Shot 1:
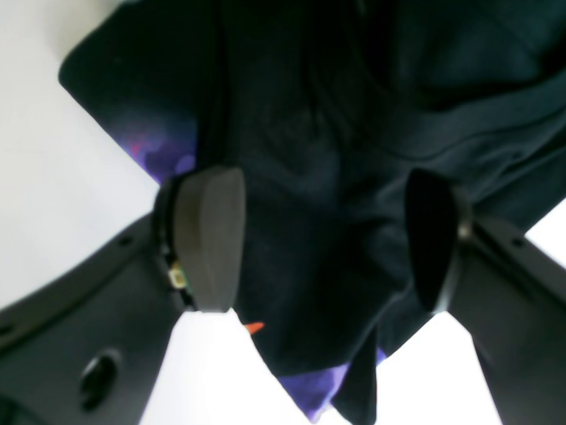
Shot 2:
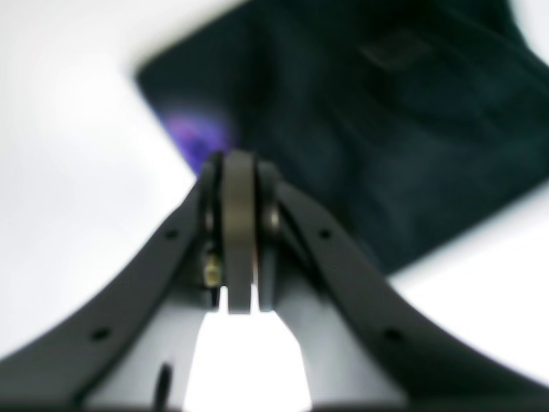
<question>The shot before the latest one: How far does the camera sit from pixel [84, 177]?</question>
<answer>I'd say 8.4 inches.</answer>
